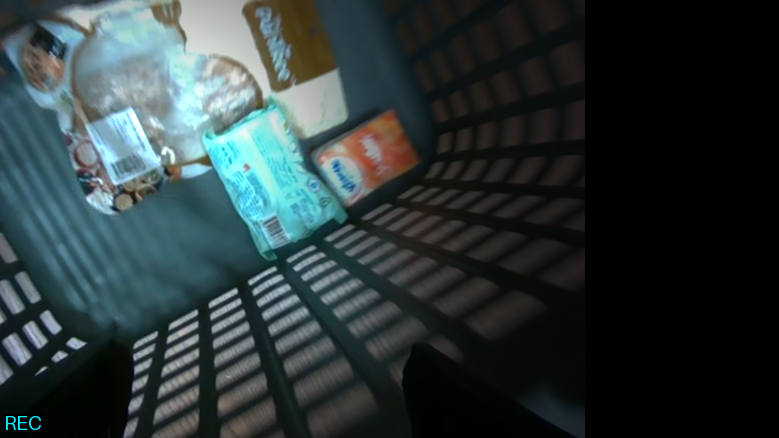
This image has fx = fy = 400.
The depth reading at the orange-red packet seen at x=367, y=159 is 0.33 meters.
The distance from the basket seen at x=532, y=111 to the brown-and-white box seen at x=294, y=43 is 0.18 meters.
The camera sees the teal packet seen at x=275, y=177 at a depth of 0.32 meters.
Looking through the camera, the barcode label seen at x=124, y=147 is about 0.29 meters away.
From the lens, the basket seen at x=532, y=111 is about 0.26 meters away.
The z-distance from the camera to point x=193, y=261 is 0.34 meters.
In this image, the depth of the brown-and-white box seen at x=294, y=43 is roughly 0.32 meters.
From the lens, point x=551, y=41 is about 0.23 meters away.
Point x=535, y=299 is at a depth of 0.16 meters.
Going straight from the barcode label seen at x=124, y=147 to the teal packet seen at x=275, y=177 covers 0.12 meters.
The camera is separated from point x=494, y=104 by 0.29 meters.
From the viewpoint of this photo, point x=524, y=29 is 0.24 meters away.
